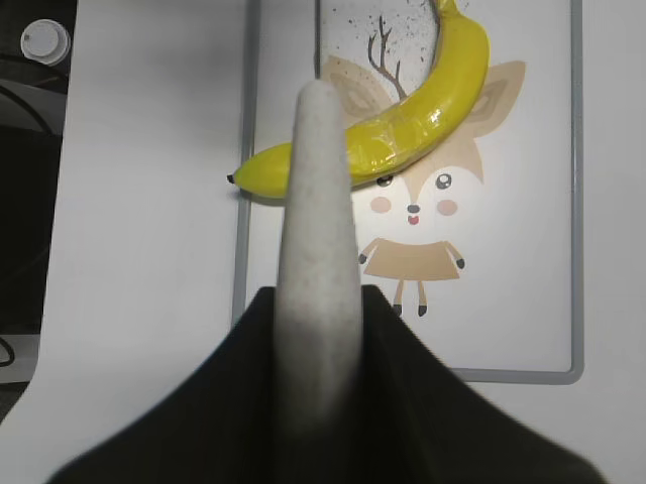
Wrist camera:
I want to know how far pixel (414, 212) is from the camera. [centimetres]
About 31.9 centimetres.
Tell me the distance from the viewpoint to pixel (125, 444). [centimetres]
About 6.3 centimetres.
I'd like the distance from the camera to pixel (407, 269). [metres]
About 0.316 metres.
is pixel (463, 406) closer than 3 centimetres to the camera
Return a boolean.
False
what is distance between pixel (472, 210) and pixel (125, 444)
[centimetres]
About 28.5 centimetres.
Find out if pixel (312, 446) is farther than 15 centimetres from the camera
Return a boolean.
False
